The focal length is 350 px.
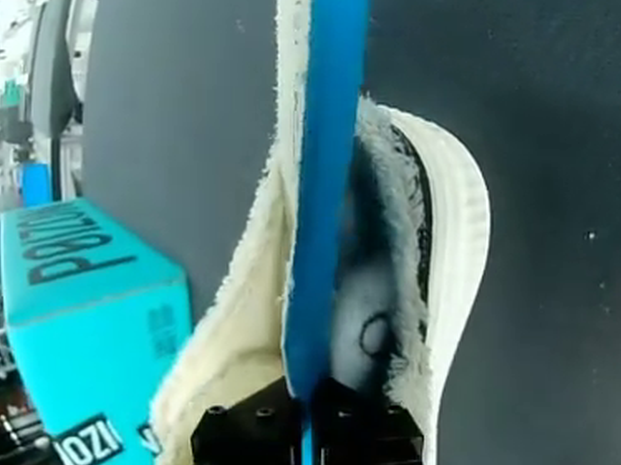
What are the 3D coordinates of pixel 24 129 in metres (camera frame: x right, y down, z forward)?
(-3.386, -1.292, 2.990)

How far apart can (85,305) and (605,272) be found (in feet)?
0.952

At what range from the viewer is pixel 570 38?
84mm

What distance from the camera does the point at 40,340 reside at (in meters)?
0.178

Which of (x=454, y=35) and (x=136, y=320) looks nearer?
(x=454, y=35)

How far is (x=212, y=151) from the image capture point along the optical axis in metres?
0.228

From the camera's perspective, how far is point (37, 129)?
1096 mm

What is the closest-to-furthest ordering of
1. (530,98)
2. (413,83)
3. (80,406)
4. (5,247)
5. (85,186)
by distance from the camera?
1. (530,98)
2. (413,83)
3. (80,406)
4. (5,247)
5. (85,186)

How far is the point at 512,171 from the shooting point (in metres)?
0.111

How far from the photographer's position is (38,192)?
98.1 centimetres

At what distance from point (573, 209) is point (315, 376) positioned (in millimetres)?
105

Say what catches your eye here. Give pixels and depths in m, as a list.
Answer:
- insole [318,143]: 0.080 m

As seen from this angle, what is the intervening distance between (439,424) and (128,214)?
1.179ft

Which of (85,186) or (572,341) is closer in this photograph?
(572,341)

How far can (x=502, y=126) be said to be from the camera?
0.362 ft

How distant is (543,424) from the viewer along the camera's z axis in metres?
0.108

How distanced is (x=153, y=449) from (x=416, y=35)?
38.2 cm

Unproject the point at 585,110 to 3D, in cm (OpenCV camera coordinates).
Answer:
(9.5, -4.4, 8.8)
